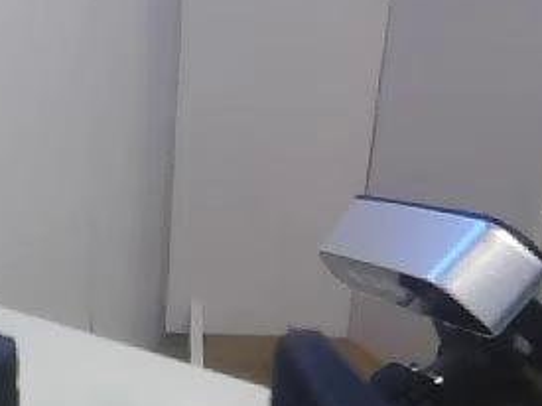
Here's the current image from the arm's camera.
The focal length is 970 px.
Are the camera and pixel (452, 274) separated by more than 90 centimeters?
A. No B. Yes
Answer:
A. No
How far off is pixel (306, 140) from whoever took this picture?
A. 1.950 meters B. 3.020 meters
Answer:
A. 1.950 meters
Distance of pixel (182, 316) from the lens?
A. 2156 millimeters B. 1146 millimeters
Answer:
A. 2156 millimeters
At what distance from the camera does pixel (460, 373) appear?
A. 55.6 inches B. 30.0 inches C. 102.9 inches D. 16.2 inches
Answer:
D. 16.2 inches
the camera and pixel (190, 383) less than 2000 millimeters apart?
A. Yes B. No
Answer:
A. Yes
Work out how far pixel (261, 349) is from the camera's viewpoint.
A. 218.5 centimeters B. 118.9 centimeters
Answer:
A. 218.5 centimeters
